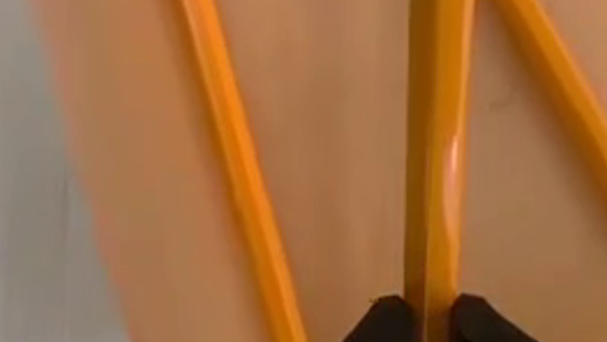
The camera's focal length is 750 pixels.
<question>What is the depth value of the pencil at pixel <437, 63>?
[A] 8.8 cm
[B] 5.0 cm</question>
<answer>[A] 8.8 cm</answer>
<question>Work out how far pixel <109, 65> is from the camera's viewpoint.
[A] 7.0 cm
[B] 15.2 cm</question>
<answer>[B] 15.2 cm</answer>
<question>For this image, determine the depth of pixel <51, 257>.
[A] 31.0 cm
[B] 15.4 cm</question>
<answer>[B] 15.4 cm</answer>
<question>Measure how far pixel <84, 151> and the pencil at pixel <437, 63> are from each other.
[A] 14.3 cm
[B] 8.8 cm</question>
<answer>[B] 8.8 cm</answer>
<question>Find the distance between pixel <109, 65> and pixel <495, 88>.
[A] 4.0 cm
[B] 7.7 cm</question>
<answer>[B] 7.7 cm</answer>
